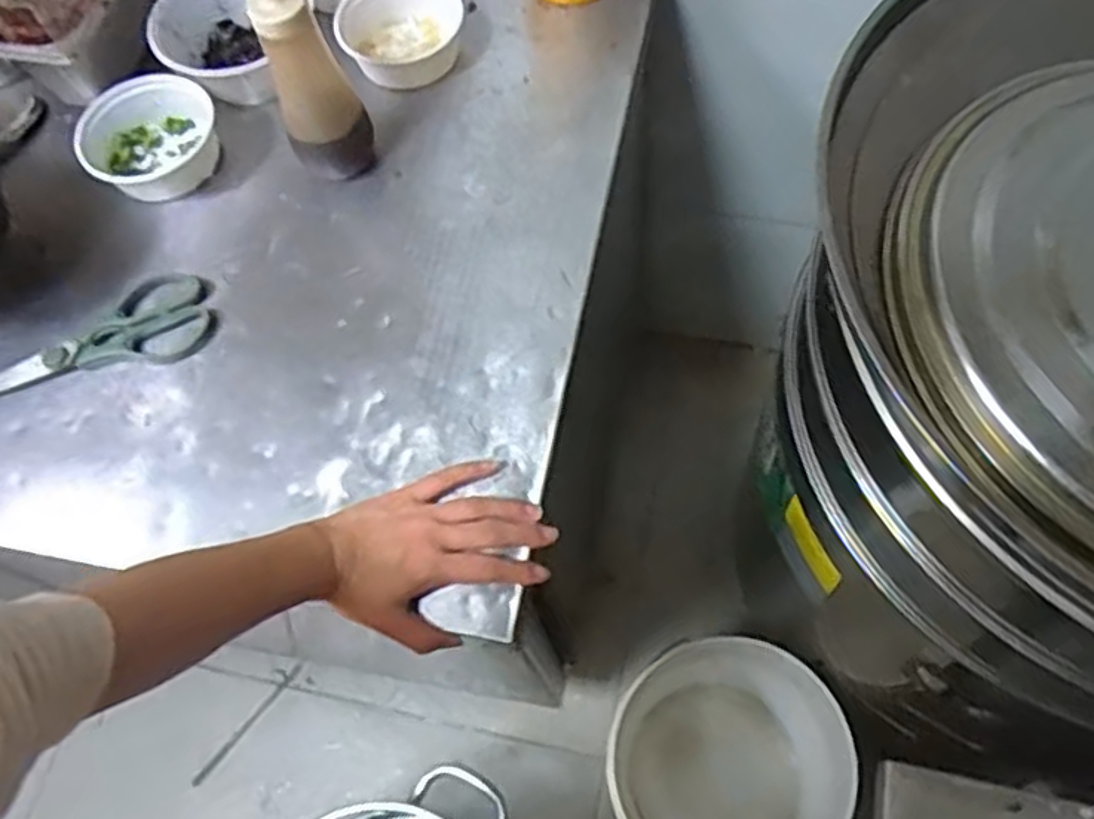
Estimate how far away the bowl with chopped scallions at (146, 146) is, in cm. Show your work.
Edge pixels: (72, 139), (220, 139)
Physical size ≈ 13.6 cm
Apparent size = 220 − 72 = 148 px
Focal length ≈ 890 px
Depth = focal length × physical size / apparent size = 890 × 13.6 / 148 = 81.8 cm
